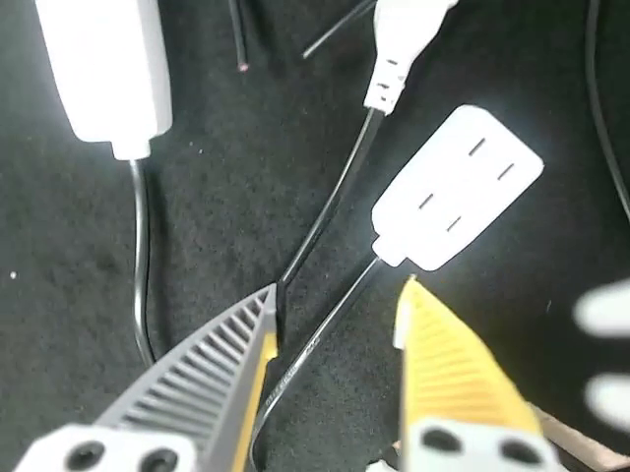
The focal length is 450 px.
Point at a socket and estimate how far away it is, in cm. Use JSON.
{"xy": [458, 186], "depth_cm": 14.0}
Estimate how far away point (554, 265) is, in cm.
16.5
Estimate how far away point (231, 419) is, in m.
0.09
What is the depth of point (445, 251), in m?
0.15
